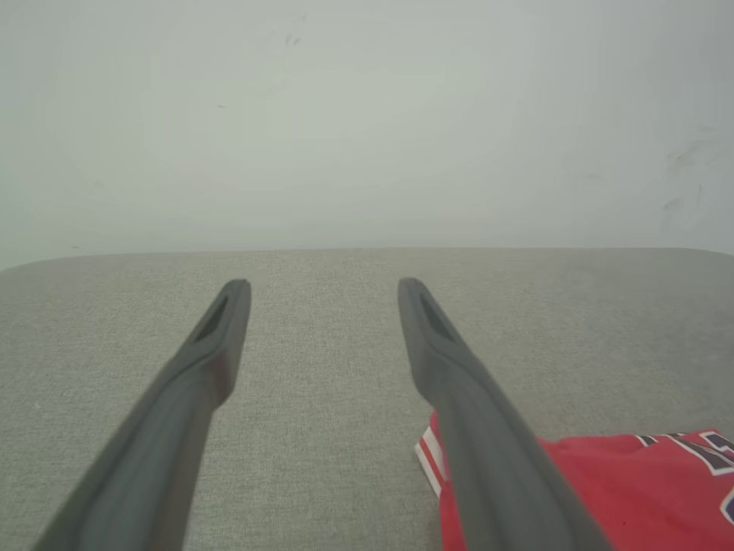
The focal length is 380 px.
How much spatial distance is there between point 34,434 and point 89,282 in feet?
0.695

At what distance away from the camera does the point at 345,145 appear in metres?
0.594

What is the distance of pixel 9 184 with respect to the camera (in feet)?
1.758

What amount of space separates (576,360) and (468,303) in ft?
0.349

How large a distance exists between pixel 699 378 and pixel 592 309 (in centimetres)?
10.3

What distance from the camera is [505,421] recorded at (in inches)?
2.64

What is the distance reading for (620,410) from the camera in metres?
0.287

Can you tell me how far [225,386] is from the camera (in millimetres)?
80

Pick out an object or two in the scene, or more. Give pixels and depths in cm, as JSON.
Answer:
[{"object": "garment", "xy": [652, 482], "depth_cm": 21.0}]

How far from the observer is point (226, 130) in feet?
1.810

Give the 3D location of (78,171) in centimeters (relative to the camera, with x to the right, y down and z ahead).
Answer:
(-45.5, -16.5, 54.3)

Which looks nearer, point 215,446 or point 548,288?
point 215,446

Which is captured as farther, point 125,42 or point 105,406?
point 125,42

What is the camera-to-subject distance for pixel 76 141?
52.1 cm

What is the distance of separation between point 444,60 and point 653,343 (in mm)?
458

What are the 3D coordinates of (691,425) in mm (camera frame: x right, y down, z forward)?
(234, 108, 281)

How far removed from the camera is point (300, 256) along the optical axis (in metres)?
0.474

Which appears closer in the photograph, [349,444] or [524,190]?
[349,444]
